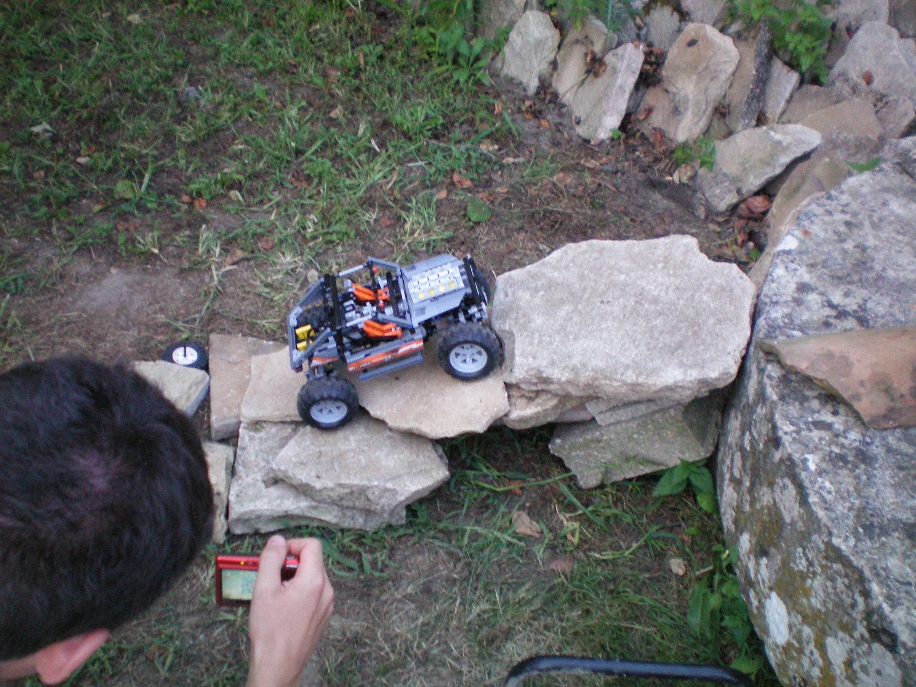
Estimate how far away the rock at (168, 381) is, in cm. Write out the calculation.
Edge pixels: (134, 361), (194, 413)
Physical size: about 13.5 cm
Apparent size = sqrt((194 - 134)^2 + (413 - 361)^2) = 79 px
Focal length: about 1000 px
Depth = focal length * physical size / apparent size = 1000 * 13.5 / 79 = 170.9 cm
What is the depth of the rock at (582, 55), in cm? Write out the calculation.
Edge pixels: (602, 22), (554, 88)
Physical size: about 18.5 cm
Apparent size = sqrt((602 - 554)^2 + (88 - 22)^2) = 82 px
Depth = focal length * physical size / apparent size = 1000 * 18.5 / 82 = 225.6 cm
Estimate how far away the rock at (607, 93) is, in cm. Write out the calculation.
Edge pixels: (631, 43), (587, 139)
Physical size: about 24.0 cm
Apparent size = sqrt((631 - 587)^2 + (139 - 43)^2) = 106 px
Depth = focal length * physical size / apparent size = 1000 * 24.0 / 106 = 226.4 cm
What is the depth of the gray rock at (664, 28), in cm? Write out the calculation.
Edge pixels: (667, 5), (667, 51)
Physical size: about 10.5 cm
Apparent size = 51 - 5 = 46 px
Depth = focal length * physical size / apparent size = 1000 * 10.5 / 46 = 228.3 cm
